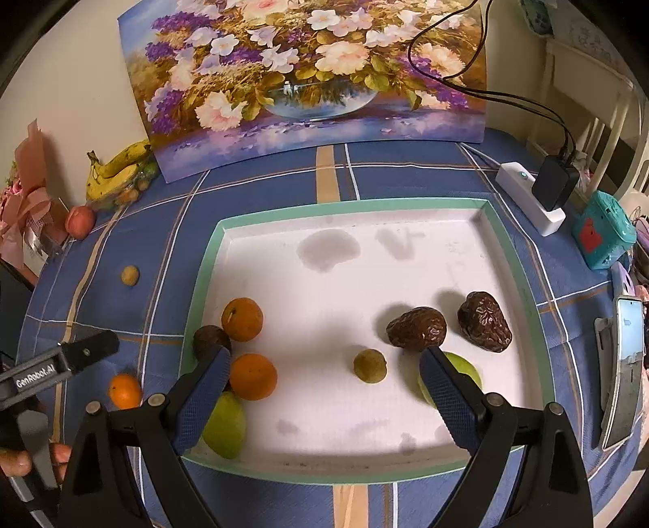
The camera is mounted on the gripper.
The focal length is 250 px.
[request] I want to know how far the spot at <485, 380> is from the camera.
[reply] 15.6 centimeters
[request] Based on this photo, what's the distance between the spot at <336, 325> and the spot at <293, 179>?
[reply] 20.7 centimeters
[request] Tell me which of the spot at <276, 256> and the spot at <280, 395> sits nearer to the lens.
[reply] The spot at <280, 395>
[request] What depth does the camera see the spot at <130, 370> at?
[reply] 19.9 centimeters
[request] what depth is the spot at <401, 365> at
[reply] 17.5 centimeters
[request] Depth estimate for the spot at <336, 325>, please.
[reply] 19.9 centimeters
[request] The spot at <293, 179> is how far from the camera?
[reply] 30.8 centimeters
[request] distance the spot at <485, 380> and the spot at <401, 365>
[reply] 7.4 centimeters
